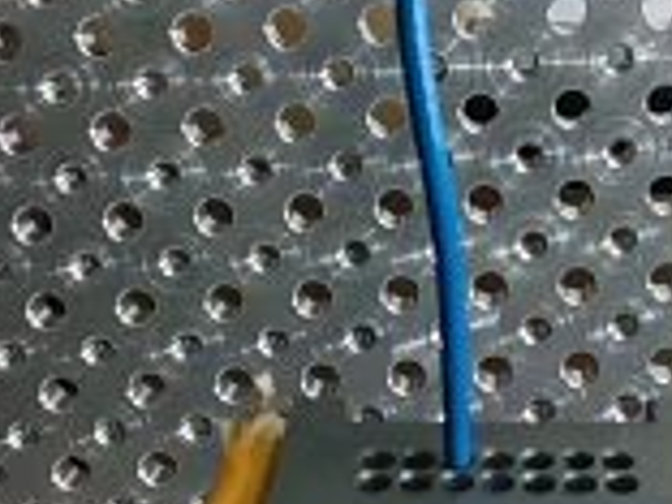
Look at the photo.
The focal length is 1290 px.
* **the spot at pixel (536, 66) to the spot at pixel (230, 269) dist (m):** 0.081
* **the spot at pixel (96, 23) distance to camera (m):** 0.284
* **real distance the spot at pixel (639, 152) to the spot at pixel (652, 84) (m):** 0.015
* **lens-to-spot at pixel (652, 84) distance (m):** 0.272
* **the spot at pixel (96, 23) to the spot at pixel (480, 213) dist (m):** 0.091
* **the spot at pixel (536, 66) range from camera (m):** 0.276
